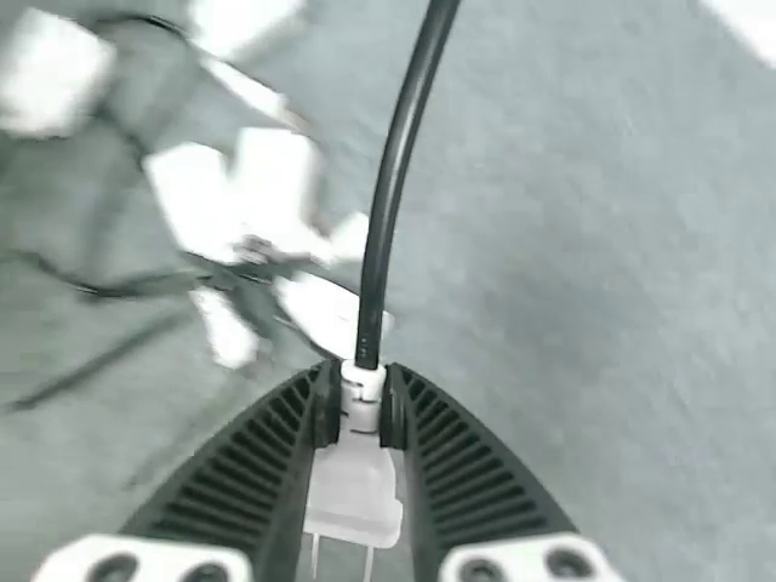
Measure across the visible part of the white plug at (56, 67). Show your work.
Physical span ~ 6.0 cm
Endpoints: (24, 136), (77, 24)
Span in the image = sqrt((77 - 24)**2 + (136 - 24)**2) = 124 px
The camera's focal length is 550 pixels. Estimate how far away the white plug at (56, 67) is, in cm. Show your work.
Depth = focal length * physical span / span in the image = 550 * 6.0 / 124 = 26.6 cm
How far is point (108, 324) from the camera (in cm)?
27.8
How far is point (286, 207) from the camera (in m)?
0.280
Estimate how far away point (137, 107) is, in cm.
28.5
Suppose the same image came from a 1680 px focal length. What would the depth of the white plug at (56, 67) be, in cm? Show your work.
Depth = focal length * physical span / span in the image = 1680 * 6.0 / 124 = 81.3 cm
